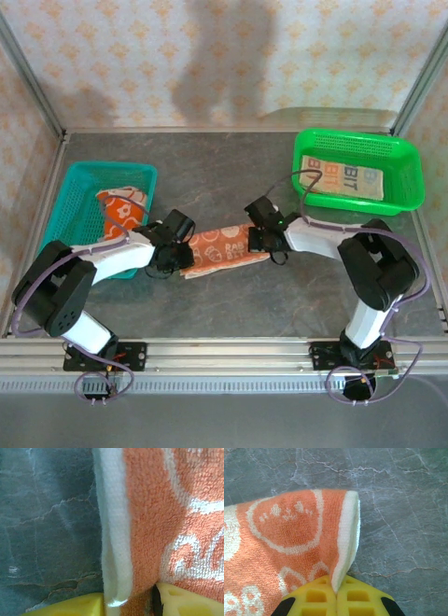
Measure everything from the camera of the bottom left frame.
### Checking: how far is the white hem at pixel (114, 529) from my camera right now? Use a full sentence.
The white hem at pixel (114, 529) lies at roughly 7.1 centimeters from the camera.

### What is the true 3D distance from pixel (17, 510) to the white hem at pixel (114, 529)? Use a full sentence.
The actual distance between pixel (17, 510) and the white hem at pixel (114, 529) is close to 3.9 centimeters.

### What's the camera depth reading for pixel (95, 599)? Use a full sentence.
Measured from the camera, pixel (95, 599) is 8.0 centimeters away.

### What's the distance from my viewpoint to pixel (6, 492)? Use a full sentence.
The z-distance from the camera to pixel (6, 492) is 7.6 centimeters.

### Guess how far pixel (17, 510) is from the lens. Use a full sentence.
The camera depth at pixel (17, 510) is 7.9 centimeters.

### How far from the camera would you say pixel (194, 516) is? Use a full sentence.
Judging by eye, pixel (194, 516) is 7.7 centimeters from the camera.

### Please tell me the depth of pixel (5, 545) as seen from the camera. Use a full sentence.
From where the picture was taken, pixel (5, 545) is about 8.2 centimeters away.

